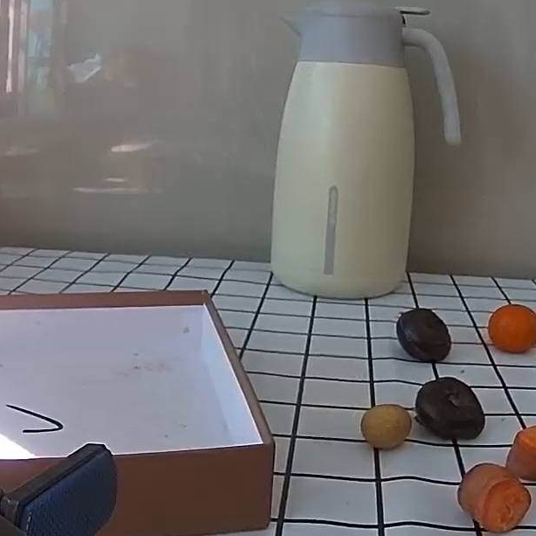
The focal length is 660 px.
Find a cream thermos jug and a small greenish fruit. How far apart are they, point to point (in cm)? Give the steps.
Cream thermos jug: at (344, 151), depth ≈ 56.4 cm
Small greenish fruit: at (386, 428), depth ≈ 35.1 cm
Difference in the image plane ≈ 19.8 cm
Depth difference = 56.4 - 35.1 = 21.3 cm
Distance = sqrt(difference in the image plane^2 + depth difference^2) = sqrt(19.8^2 + 21.3^2) = 29.1 cm
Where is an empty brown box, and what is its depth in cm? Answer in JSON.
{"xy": [176, 486], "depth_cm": 26.2}
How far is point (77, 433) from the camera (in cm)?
34.2
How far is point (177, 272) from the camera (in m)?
0.647
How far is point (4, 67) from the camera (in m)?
0.681
